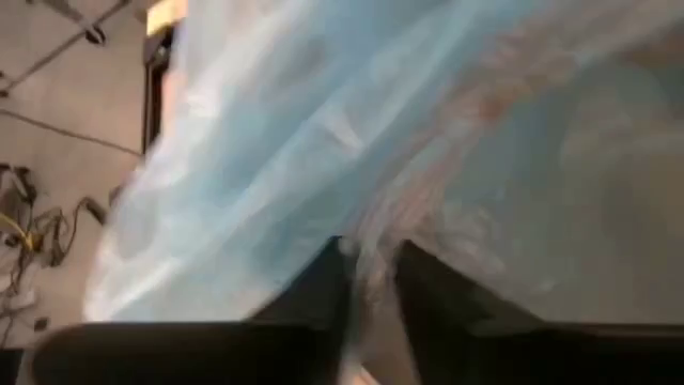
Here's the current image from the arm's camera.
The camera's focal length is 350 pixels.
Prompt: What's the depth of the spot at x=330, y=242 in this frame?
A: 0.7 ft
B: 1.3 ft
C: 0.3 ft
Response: C: 0.3 ft

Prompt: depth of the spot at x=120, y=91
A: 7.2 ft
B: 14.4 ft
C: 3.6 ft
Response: A: 7.2 ft

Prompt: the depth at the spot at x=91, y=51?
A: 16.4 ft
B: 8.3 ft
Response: B: 8.3 ft

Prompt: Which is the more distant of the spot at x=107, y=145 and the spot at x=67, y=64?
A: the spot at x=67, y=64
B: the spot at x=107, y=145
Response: A: the spot at x=67, y=64

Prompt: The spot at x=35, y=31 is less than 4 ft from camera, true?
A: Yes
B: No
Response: B: No

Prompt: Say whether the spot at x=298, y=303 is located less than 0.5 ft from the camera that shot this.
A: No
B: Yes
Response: B: Yes

